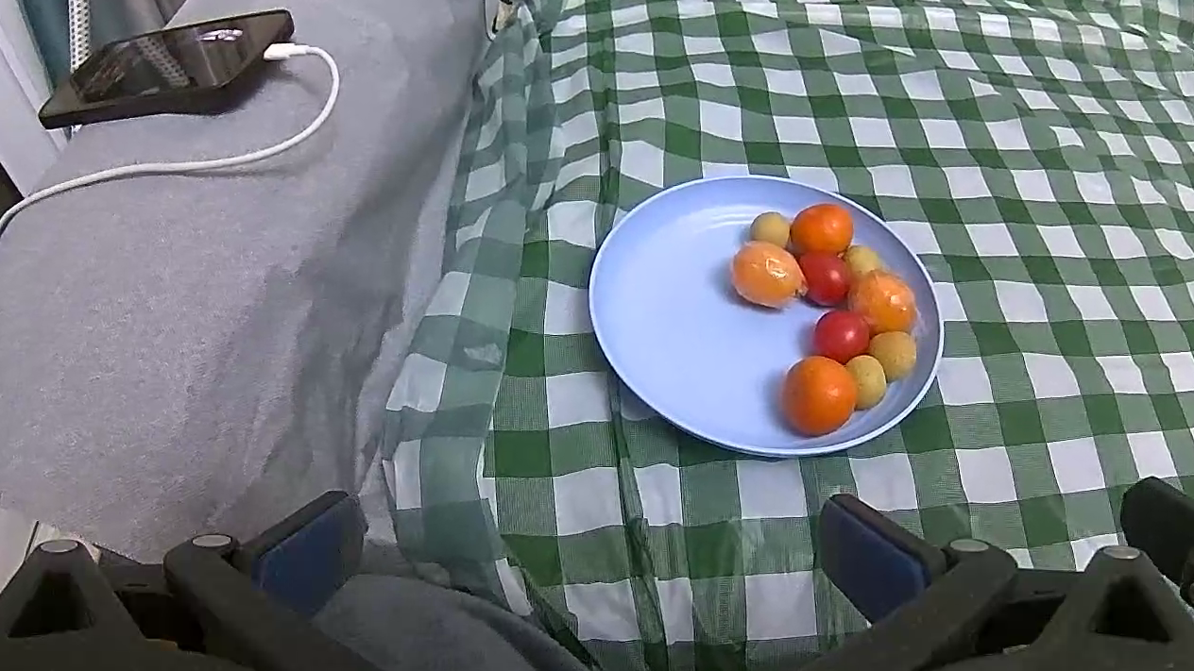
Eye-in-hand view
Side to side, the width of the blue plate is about 198 mm.
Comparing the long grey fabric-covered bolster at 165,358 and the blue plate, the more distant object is the blue plate.
